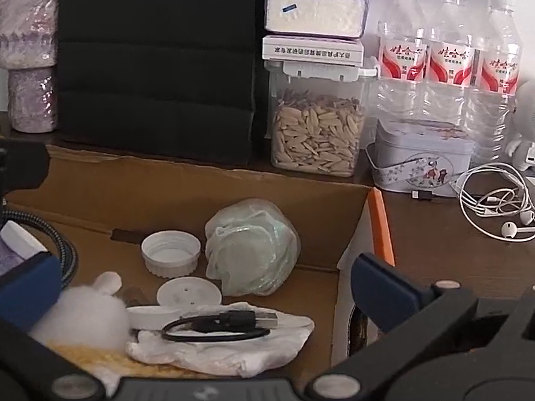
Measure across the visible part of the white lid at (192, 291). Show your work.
Physical span ≈ 3.9 cm
Opposite edges: (157, 301), (216, 286)
Span in pixels = √((216 - 157)² + (301 - 286)²) = 61 px
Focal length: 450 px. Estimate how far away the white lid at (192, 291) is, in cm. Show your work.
Depth = focal length · physical span / span in pixels = 450 · 3.9 / 61 = 28.8 cm
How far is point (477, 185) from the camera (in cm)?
43.4
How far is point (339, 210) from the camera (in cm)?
29.0
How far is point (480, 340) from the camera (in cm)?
7.5
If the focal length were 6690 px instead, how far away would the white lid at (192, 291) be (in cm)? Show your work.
Depth = focal length · physical span / span in pixels = 6690 · 3.9 / 61 = 427.7 cm
